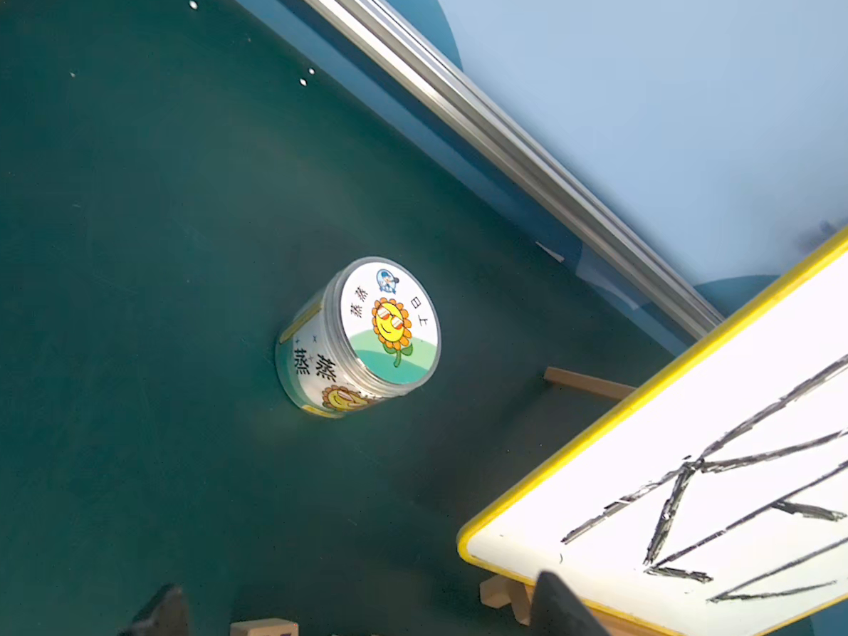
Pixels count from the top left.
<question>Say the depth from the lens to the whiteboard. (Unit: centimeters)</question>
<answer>26.7</answer>
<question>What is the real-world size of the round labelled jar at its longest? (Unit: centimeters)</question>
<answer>11.2</answer>
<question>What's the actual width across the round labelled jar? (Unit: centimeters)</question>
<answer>7.3</answer>
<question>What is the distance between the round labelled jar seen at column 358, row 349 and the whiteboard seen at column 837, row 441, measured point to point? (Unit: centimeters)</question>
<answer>27.3</answer>
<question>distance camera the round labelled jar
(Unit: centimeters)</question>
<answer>27.3</answer>
